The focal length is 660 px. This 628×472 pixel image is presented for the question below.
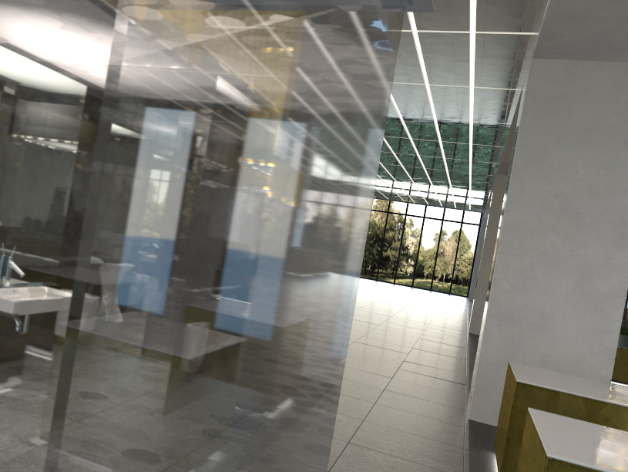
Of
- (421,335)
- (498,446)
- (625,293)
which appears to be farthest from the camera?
(421,335)

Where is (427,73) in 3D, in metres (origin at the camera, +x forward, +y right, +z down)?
(14.20, 2.20, -3.26)

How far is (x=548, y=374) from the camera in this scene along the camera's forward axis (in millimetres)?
8538

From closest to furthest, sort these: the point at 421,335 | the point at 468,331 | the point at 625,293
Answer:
the point at 625,293, the point at 421,335, the point at 468,331

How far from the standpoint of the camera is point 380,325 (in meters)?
21.2

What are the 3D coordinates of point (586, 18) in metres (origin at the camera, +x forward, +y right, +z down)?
(8.86, 3.13, -2.59)

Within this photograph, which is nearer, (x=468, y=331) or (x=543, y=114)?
(x=543, y=114)

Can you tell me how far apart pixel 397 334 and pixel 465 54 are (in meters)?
9.24

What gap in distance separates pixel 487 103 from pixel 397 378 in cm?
698

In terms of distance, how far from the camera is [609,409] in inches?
293

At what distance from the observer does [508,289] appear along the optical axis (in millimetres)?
10631

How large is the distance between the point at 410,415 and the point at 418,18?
600cm

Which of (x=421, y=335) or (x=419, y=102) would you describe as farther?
(x=421, y=335)

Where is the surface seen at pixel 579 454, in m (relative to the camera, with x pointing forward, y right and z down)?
(4.87, 1.65, 1.41)

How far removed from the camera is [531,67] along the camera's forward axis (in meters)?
10.7

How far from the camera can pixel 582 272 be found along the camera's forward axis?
34.3 feet

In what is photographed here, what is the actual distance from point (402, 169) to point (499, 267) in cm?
2042

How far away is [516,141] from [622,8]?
8.35ft

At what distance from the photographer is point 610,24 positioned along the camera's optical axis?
901 centimetres

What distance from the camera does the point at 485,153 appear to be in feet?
77.3

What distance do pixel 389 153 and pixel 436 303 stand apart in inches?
497

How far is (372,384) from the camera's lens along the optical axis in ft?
38.4

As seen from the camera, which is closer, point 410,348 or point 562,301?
point 562,301
